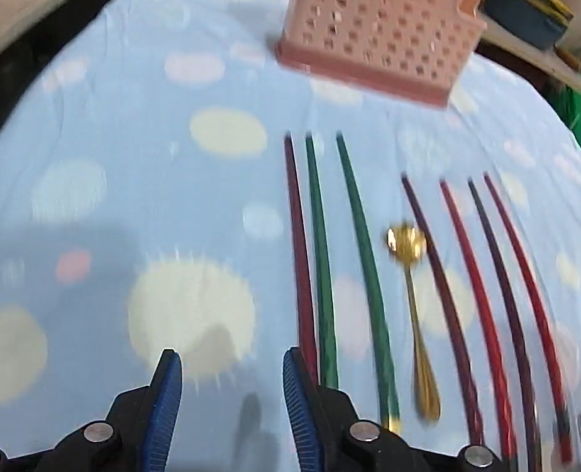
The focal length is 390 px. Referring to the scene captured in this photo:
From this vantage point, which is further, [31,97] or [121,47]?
[121,47]

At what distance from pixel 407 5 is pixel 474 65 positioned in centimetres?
28.7

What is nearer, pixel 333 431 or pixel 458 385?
pixel 333 431

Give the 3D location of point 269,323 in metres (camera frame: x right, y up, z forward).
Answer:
(-0.010, -0.041, 0.181)

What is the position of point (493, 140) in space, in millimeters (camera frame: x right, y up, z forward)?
(215, 101, 357)

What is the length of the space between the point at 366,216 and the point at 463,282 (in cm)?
7.5

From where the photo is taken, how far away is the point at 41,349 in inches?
5.60

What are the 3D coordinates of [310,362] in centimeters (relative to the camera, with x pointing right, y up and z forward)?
(1.0, -5.9, 17.4)

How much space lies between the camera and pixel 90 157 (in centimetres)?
21.5

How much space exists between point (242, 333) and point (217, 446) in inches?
2.12

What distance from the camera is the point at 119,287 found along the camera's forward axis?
0.561 ft

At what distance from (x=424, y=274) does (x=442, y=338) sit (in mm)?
41

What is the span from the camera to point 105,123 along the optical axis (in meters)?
0.235

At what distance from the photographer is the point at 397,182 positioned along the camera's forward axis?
26.7 cm

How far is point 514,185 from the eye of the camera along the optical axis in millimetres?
315

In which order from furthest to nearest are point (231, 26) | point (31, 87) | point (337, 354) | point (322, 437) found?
point (231, 26), point (31, 87), point (337, 354), point (322, 437)

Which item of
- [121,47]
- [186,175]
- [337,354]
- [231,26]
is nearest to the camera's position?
[337,354]

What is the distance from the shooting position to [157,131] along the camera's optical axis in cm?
24.0

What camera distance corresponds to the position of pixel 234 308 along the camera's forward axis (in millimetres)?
181

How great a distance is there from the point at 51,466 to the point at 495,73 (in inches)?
26.32

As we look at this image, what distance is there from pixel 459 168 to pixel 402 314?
162mm

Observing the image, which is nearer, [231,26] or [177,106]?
[177,106]

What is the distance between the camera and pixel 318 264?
208mm
